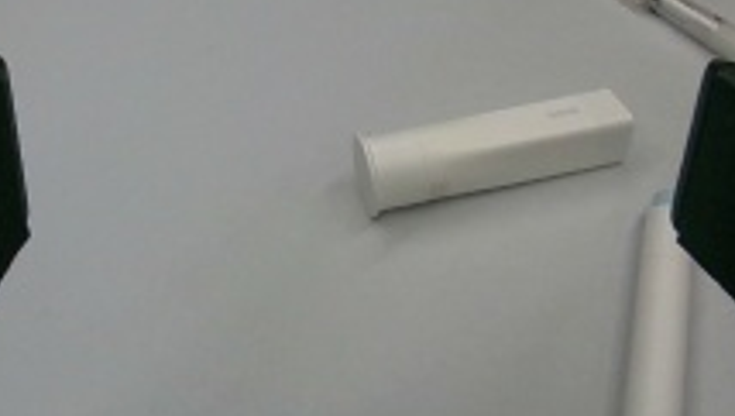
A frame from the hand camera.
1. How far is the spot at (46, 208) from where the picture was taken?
I'd estimate 0.264 m.
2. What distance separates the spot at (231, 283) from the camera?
0.235 m, roughly.
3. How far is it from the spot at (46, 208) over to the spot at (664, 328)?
The distance is about 0.204 m.
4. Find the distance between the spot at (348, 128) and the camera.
About 0.284 m from the camera.
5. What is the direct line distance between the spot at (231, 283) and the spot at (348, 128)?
Looks like 0.081 m.
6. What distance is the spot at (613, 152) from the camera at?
Its depth is about 0.254 m.
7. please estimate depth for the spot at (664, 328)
Around 0.204 m.
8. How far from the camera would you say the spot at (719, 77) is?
0.089 m or so.
